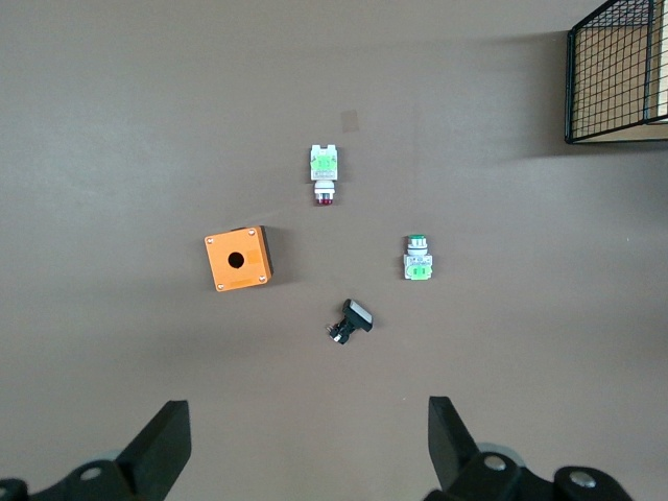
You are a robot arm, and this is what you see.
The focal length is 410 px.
Question: What depth would a depth sensor at the camera report for the spot at pixel x=544, y=214?
a. 23.7 inches b. 50.8 inches
Answer: a

Question: What's the depth to the spot at pixel x=541, y=33?
a. 39.2 inches b. 22.3 inches
Answer: b

Question: distance camera the spot at pixel x=170, y=319
a. 24.3 inches b. 14.9 inches
Answer: a

Question: How far would I have to move to get from the spot at pixel x=334, y=163 to the spot at pixel x=170, y=319 in a straight line?
a. 13.5 inches b. 27.3 inches c. 55.0 inches
Answer: a

Question: What's the length of the vector from the spot at pixel x=593, y=420 to the spot at pixel x=119, y=201?
a. 46.5 inches b. 32.0 inches
Answer: b

Question: From the camera's point of view, is the spot at pixel x=593, y=420 more than 40 inches away?
a. Yes b. No
Answer: b

Question: Give me the range from the camera to the spot at pixel x=119, y=201.
a. 93.5 inches b. 23.3 inches c. 11.7 inches d. 46.7 inches
Answer: b

Question: Estimate the camera's range to the spot at pixel x=334, y=163.
a. 46.9 inches b. 10.5 inches c. 22.2 inches d. 4.9 inches
Answer: c

